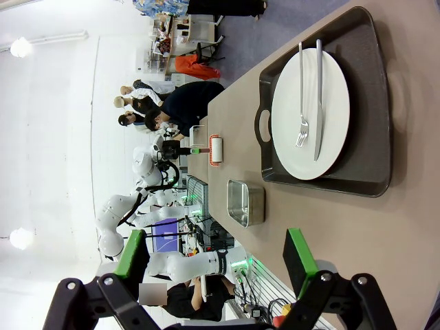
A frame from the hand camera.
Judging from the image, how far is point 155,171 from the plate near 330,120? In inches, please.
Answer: 37.0 in.
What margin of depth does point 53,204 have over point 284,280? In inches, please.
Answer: 124.7 in.
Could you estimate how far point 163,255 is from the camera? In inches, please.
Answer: 44.4 in.
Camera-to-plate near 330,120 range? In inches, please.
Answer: 15.8 in.
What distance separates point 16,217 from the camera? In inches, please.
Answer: 137.3 in.
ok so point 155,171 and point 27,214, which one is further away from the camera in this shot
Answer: Point 27,214.
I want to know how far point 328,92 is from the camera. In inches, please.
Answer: 15.7 in.
